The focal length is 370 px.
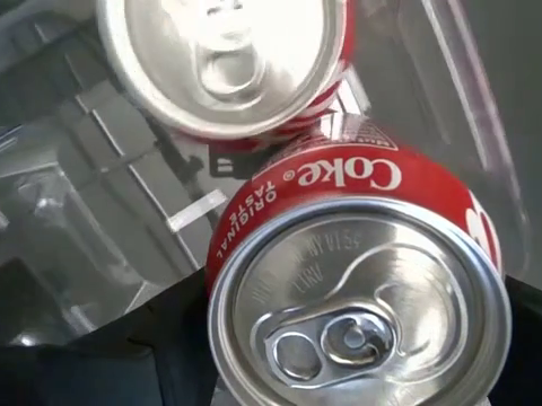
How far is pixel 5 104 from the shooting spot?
21.7 cm

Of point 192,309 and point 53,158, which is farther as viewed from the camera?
point 53,158

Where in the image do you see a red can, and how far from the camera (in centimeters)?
[357,299], 6.5 centimeters

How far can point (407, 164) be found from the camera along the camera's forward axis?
6.8cm

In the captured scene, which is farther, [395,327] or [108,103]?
[108,103]

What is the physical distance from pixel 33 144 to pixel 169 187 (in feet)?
0.259

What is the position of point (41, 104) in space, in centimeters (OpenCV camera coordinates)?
(-12.7, -5.5, 21.6)

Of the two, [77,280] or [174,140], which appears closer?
[174,140]

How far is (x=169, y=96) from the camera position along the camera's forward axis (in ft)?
0.295

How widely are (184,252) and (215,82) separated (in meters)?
0.166

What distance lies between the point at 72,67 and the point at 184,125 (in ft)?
0.519

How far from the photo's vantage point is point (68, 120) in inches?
8.58

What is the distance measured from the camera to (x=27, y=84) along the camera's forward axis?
0.701ft

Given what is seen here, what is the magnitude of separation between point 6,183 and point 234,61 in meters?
0.204

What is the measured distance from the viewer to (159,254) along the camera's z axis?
0.783ft

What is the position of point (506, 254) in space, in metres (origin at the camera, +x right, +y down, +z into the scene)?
(0.163, 0.036, 0.236)

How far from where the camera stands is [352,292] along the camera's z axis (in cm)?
6.6

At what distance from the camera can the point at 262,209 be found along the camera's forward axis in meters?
0.069
